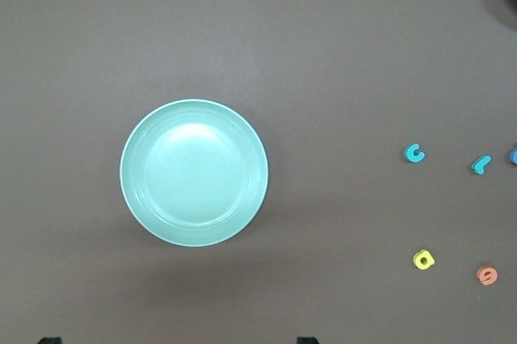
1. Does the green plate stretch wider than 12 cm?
Yes.
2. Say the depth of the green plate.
54.6 cm from the camera.
